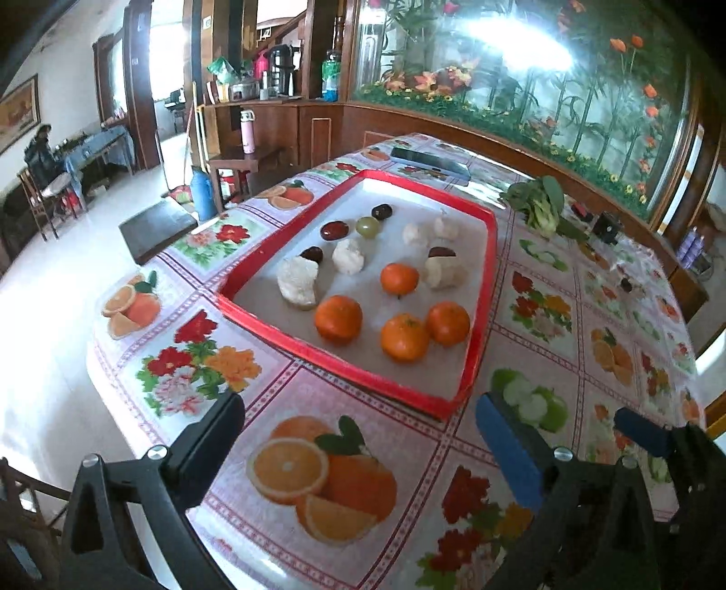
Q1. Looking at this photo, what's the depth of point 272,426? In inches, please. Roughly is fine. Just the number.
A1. 6

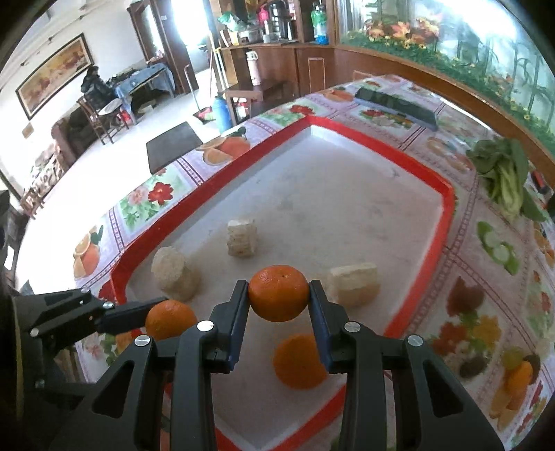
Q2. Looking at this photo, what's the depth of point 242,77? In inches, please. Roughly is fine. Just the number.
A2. 63

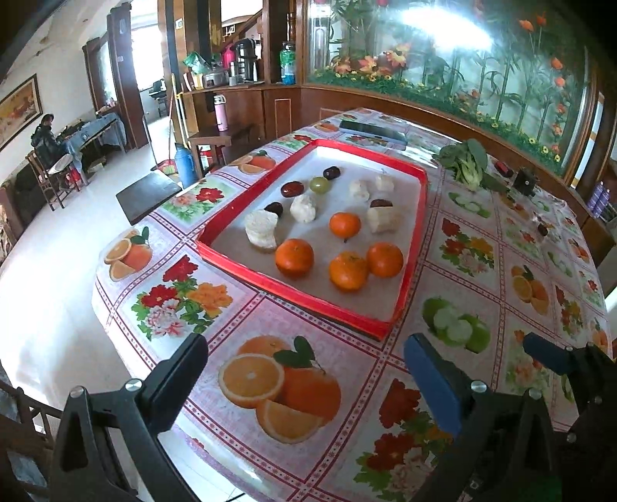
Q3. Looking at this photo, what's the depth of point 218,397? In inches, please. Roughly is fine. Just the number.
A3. 6

